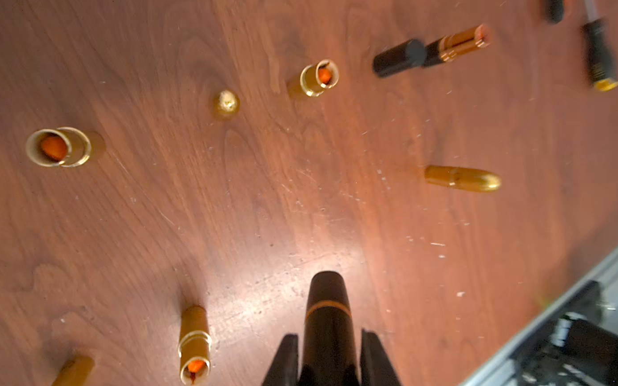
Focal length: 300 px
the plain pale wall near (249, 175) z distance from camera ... Not in frame
the surface at (18, 286) or the surface at (479, 366) farther away ... The surface at (479, 366)
